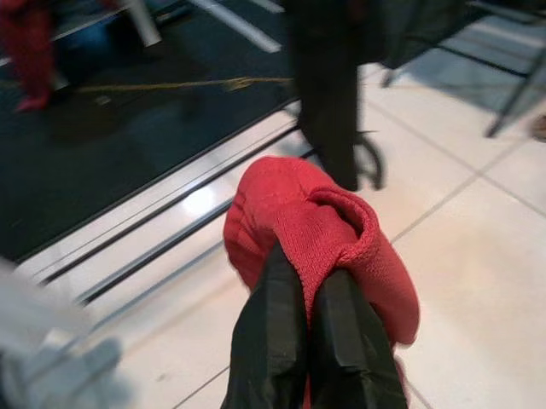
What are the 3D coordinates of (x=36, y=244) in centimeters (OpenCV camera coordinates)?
(-72.3, 12.1, 104.7)

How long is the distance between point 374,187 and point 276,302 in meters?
0.993

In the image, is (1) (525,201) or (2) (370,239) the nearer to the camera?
(2) (370,239)

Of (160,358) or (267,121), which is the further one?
(267,121)

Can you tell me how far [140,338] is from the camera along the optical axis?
855mm

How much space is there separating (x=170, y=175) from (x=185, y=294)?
41.8 cm

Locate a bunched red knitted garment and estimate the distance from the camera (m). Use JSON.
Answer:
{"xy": [320, 233], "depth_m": 0.079}

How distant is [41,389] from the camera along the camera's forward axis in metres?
0.834

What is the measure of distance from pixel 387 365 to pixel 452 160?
1100 mm

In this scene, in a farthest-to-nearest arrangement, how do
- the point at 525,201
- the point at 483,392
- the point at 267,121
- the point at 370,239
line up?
1. the point at 267,121
2. the point at 525,201
3. the point at 483,392
4. the point at 370,239

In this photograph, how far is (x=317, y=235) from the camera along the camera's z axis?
79 mm

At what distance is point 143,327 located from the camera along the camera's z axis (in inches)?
34.15

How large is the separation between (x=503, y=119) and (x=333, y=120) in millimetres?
564

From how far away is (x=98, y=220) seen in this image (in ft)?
3.511

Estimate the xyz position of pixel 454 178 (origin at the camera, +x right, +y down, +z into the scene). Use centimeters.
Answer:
(51.0, -7.5, 99.3)

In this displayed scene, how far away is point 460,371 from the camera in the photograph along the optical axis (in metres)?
0.735

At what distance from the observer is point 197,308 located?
87.2cm

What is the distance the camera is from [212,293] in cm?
88.8
